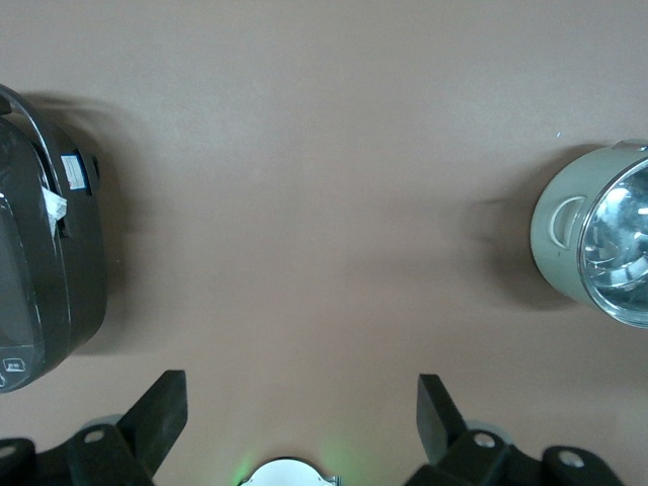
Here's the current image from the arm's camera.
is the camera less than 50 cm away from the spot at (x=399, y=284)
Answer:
No.
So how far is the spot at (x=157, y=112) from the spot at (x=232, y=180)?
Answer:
14.7 cm.
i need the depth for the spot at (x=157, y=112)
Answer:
58.3 cm.
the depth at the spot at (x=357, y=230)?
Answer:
63.1 cm.
